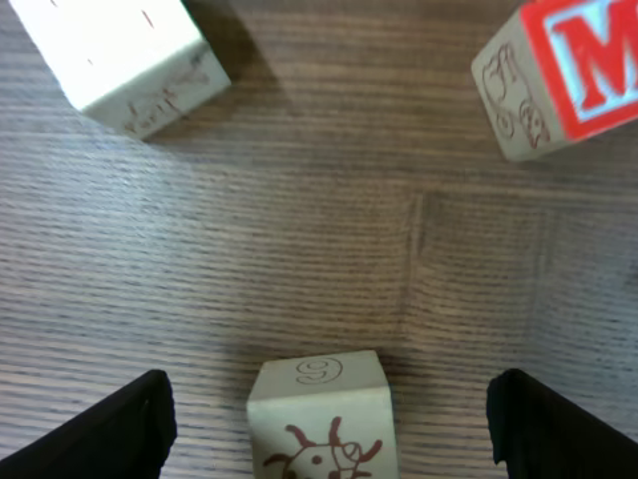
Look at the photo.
Query: the brown sketch at (507, 92) less than 5.3 cm from the end effector fingertips
Result: No
Query: For alignment with the pale wooden cube at (318, 406), what lateral step should the arm take in cm? Just the number. Use signs: + is right.
Result: -0.3
